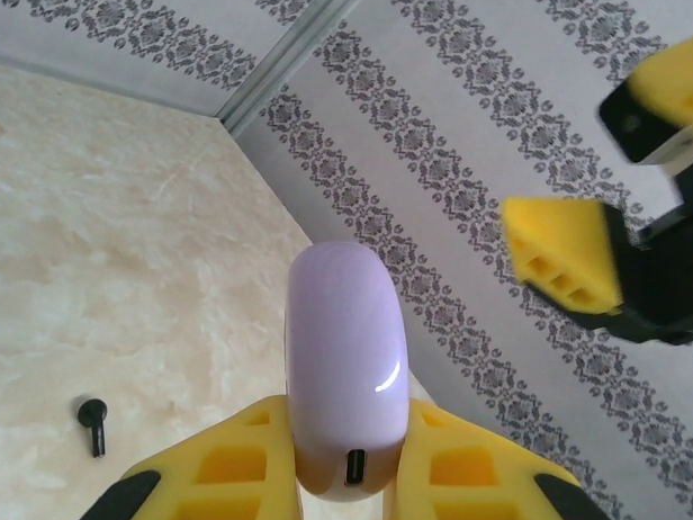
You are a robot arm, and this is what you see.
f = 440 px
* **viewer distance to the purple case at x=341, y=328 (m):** 0.07
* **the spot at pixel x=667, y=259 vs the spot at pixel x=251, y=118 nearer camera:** spot at pixel x=667, y=259
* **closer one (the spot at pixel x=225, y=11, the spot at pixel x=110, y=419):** spot at pixel x=110, y=419
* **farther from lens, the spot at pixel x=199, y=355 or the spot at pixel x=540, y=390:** spot at pixel x=540, y=390
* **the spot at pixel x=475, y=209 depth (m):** 0.65
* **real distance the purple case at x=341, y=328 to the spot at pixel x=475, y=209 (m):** 0.61
